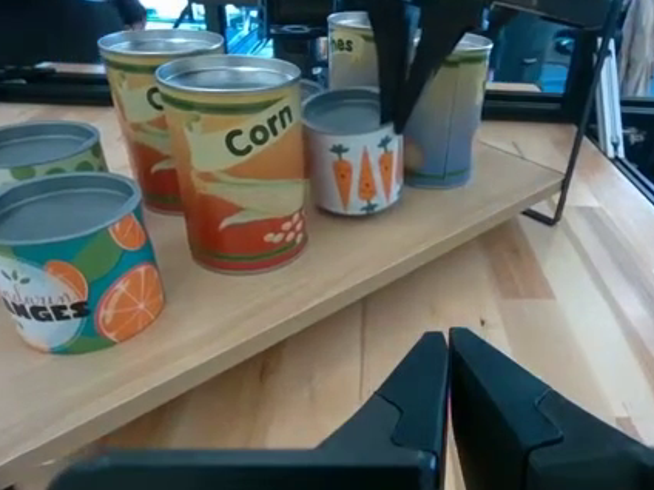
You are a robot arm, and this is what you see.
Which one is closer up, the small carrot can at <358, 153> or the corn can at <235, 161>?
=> the corn can
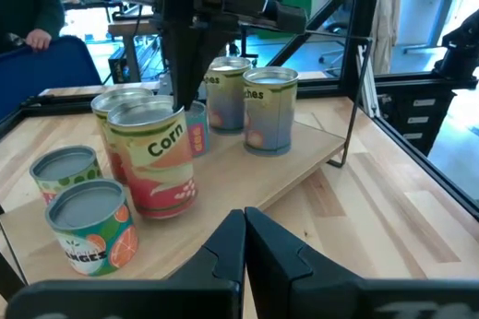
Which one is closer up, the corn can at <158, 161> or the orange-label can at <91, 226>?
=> the orange-label can
